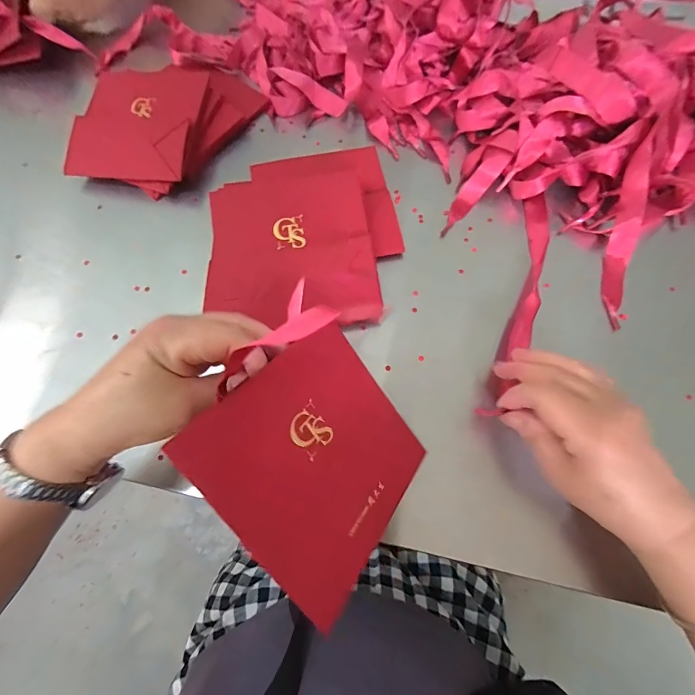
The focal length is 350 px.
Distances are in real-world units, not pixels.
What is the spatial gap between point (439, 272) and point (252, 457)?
24.3 centimetres

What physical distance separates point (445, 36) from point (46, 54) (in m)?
0.51

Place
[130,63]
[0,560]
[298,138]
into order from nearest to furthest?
1. [0,560]
2. [298,138]
3. [130,63]

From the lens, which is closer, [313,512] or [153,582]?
[313,512]

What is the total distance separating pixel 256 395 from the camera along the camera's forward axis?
0.682ft

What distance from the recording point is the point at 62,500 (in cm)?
20.4

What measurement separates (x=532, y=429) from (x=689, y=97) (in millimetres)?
368

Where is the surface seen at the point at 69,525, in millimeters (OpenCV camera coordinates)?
(-791, 504, 992)

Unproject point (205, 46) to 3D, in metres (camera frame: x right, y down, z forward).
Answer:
(-0.184, -0.389, 0.451)

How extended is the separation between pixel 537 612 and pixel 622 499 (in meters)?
1.17

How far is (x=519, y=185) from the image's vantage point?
35.8 cm

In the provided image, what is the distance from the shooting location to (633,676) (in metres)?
0.88

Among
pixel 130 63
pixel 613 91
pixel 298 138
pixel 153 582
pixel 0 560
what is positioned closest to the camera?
pixel 0 560

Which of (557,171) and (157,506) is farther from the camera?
(157,506)

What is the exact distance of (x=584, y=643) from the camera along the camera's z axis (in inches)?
38.06

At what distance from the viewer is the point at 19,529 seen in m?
0.20

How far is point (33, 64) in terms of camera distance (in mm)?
459

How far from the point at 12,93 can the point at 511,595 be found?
1608 mm

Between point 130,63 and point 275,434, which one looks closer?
point 275,434

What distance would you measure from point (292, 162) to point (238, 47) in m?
0.19

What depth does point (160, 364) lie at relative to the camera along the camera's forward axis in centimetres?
19.2

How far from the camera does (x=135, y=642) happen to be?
92.9cm

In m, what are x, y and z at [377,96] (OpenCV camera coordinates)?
(0.035, -0.292, 0.406)
